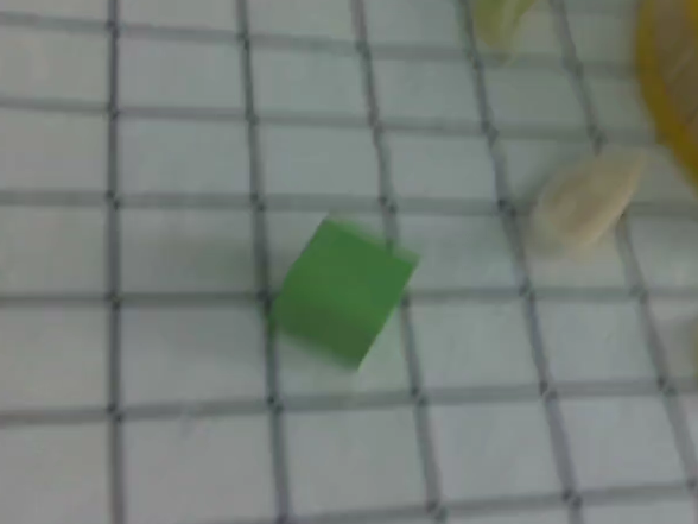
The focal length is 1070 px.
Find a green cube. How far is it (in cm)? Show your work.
Location: (349, 273)
Edge pixels: (315, 344), (370, 232)
Size in pixels = √((370 - 315)² + (344 - 232)²) = 125 px
Real size ≈ 4.3 cm
Distance = focal length × real size / size in pixels = 1070 × 4.3 / 125 = 36.8 cm
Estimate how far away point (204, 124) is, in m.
0.395
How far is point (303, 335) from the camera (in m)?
0.357
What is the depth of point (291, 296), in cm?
34.1
